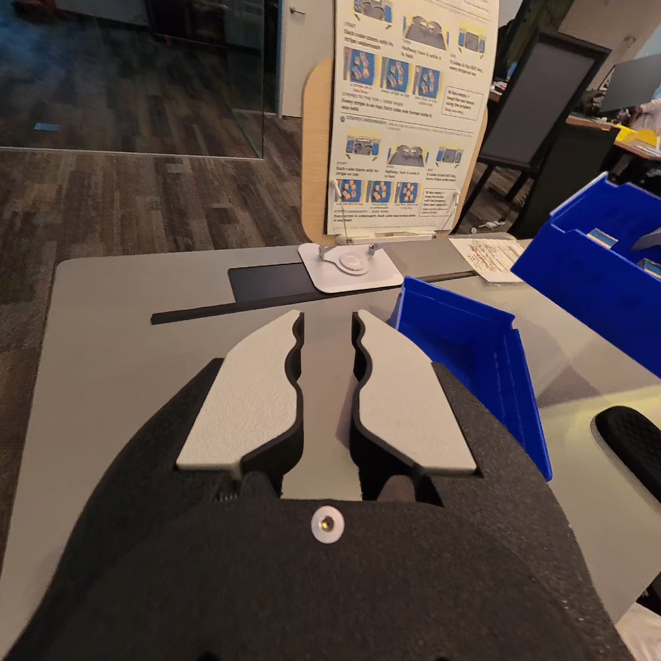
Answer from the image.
Question: Identify whichever of the point at (84, 324) and the point at (151, 38) lies farther from the camera.
Answer: Comparing the point at (84, 324) with the point at (151, 38), the object at greater depth is the point at (151, 38).

Question: Figure out whether the point at (169, 204) or the point at (120, 402) is nearer the camera.
Answer: Comparing the point at (120, 402) and the point at (169, 204), the smaller distance from the camera belongs to the point at (120, 402).

Question: How far is the point at (428, 30) from me, looking through this camera? I need it in centimetres.
Answer: The z-distance from the camera to the point at (428, 30) is 38.5 centimeters.

Question: What's the depth to the point at (301, 253)? I need it in centimetres.
Answer: The point at (301, 253) lies at roughly 63.8 centimeters from the camera.

Question: What's the depth to the point at (274, 109)? I need it in centimetres.
Answer: In this image, the depth of the point at (274, 109) is roughly 349.9 centimeters.

